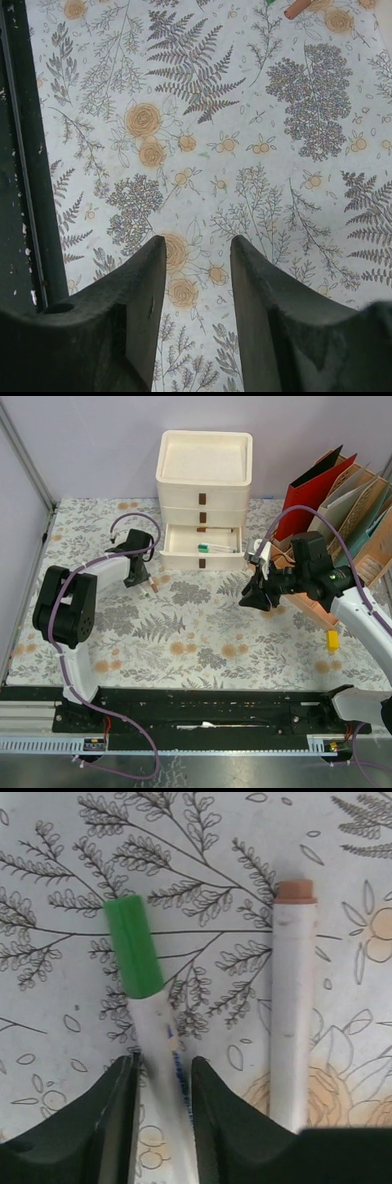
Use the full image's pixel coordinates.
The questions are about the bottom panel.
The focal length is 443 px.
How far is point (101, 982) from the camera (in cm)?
14.4
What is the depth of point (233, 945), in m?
0.141
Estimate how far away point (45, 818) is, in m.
0.131
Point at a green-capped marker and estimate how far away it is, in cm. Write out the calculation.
Position in the image: (134, 959)
Opposite edges: (120, 898), (147, 997)
Size in pixels = √((147 - 120)² + (997 - 898)²) = 103 px
True size ≈ 3.0 cm
Distance = focal length · true size / size in pixels = 443 · 3.0 / 103 = 12.9 cm
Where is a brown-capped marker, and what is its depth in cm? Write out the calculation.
Position in the image: (293, 1010)
Opposite edges: (271, 1004), (312, 1006)
Size in pixels = √((312 - 271)² + (1006 - 1004)²) = 41 px
True size ≈ 1.3 cm
Distance = focal length · true size / size in pixels = 443 · 1.3 / 41 = 14.0 cm
